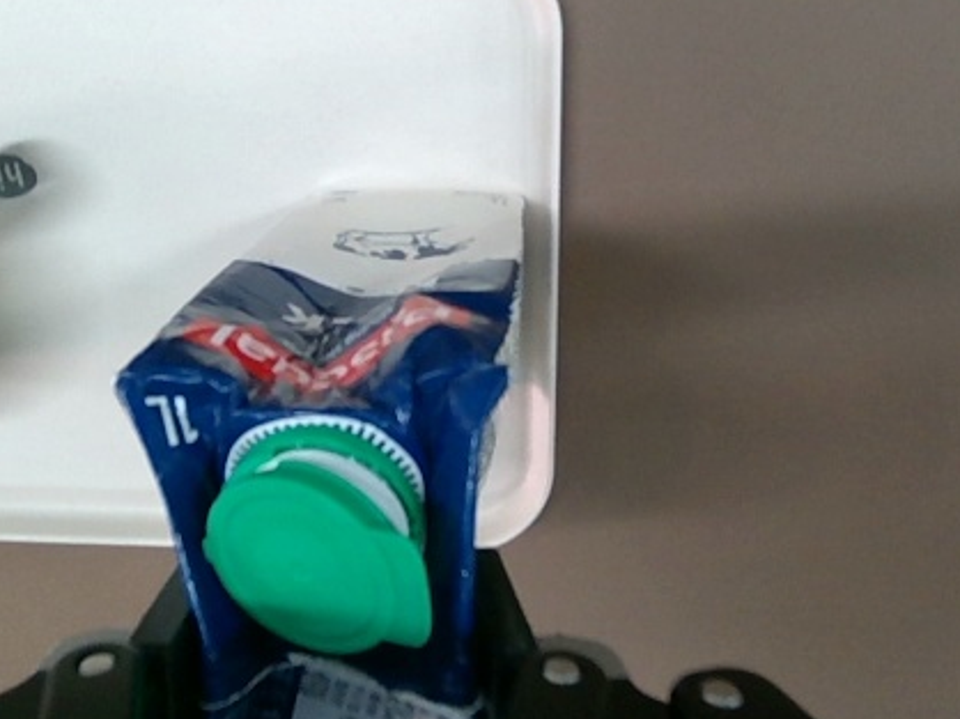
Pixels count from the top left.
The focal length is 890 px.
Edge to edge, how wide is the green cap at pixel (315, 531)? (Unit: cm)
3.0 cm
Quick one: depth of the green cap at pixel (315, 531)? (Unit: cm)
11.4 cm
